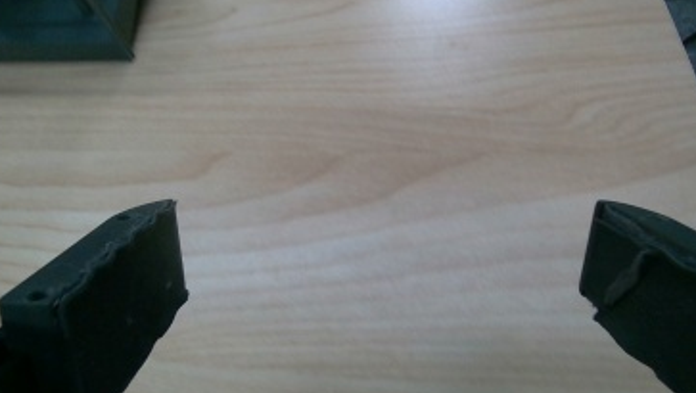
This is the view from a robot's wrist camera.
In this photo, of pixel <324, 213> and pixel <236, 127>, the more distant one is pixel <236, 127>.
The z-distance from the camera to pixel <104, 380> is 0.065 meters.
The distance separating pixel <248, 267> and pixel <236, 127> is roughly 0.068 meters.
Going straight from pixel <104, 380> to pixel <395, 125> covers 0.142 meters.
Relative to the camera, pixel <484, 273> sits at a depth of 0.147 meters.
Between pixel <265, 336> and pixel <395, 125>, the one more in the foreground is pixel <265, 336>.
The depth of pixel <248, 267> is 0.158 meters.
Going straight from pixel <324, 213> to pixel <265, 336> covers 0.050 meters.
